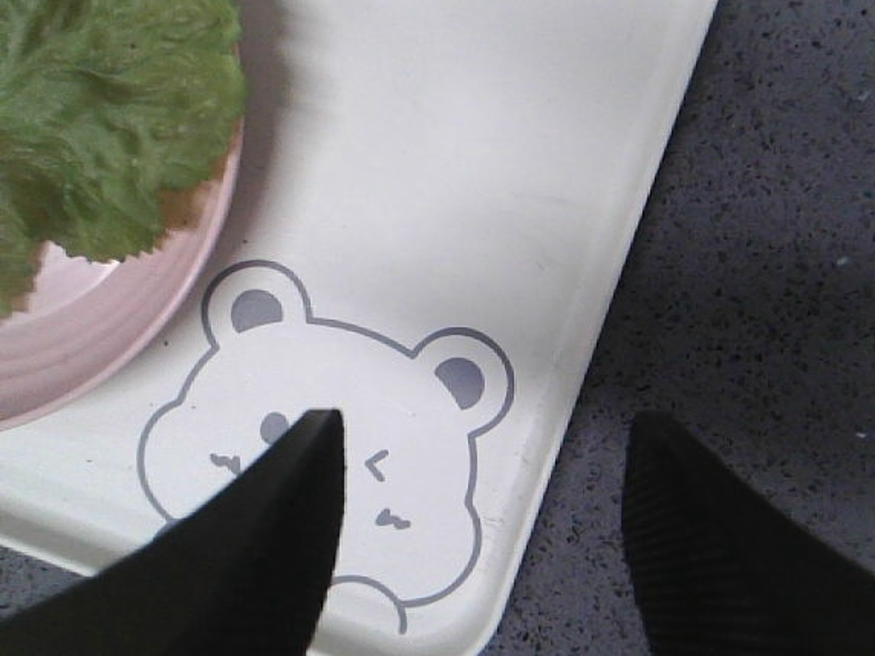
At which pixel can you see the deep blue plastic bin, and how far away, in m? not found
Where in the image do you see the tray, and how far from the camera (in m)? (x=461, y=165), 0.245 metres
